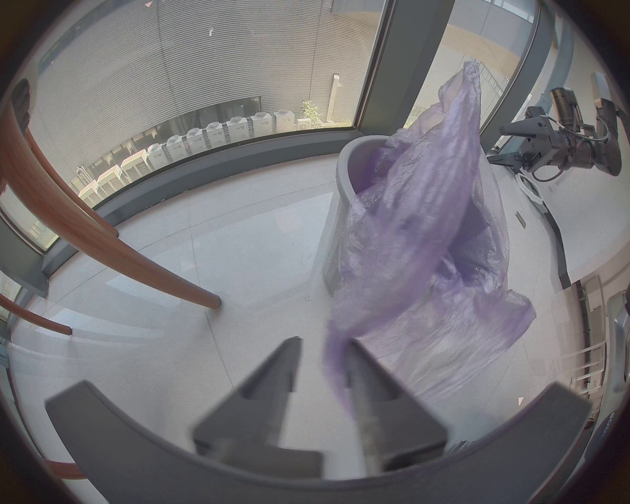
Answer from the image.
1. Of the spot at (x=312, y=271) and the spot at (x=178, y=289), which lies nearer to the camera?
the spot at (x=178, y=289)
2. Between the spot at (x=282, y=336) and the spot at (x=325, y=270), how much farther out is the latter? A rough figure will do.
about 5cm
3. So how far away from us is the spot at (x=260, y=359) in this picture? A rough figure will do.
about 27cm
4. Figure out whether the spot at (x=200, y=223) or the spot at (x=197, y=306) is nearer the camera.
the spot at (x=197, y=306)
